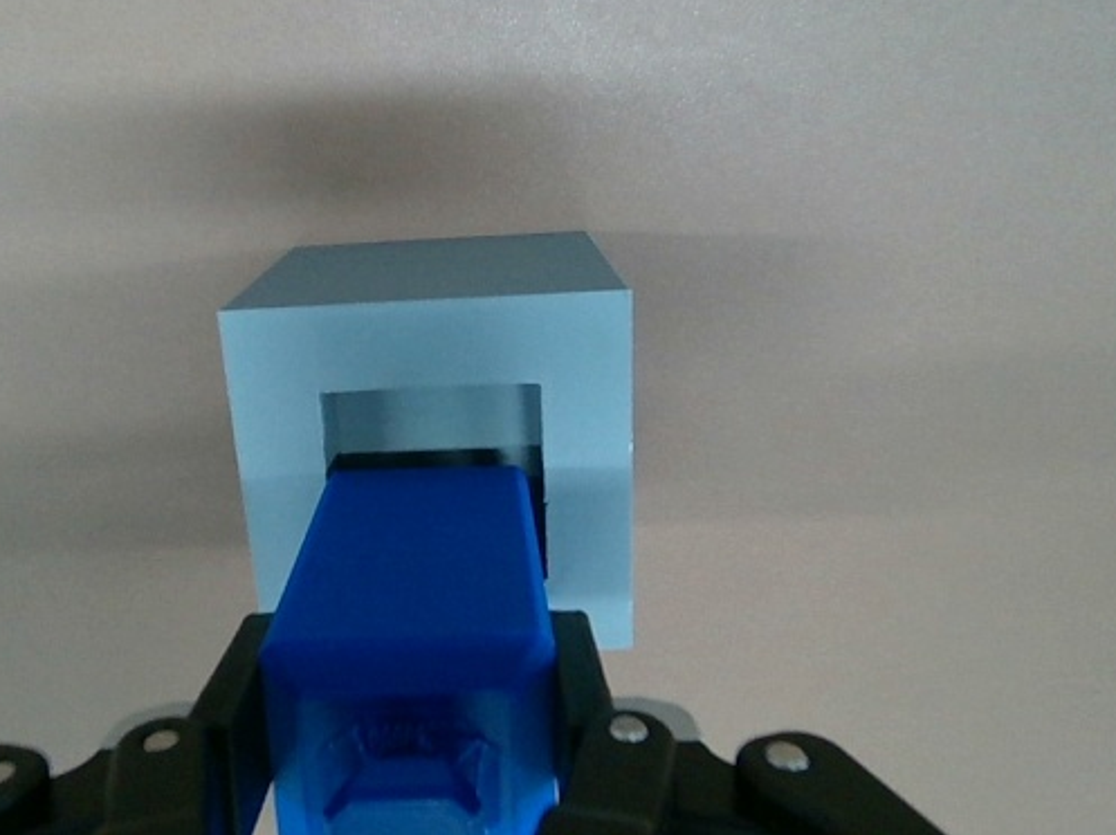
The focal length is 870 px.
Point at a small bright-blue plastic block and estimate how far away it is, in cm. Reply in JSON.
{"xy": [409, 654], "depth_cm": 12.0}
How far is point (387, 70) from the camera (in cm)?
24.2
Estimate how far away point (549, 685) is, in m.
0.122
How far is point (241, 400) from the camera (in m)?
0.194
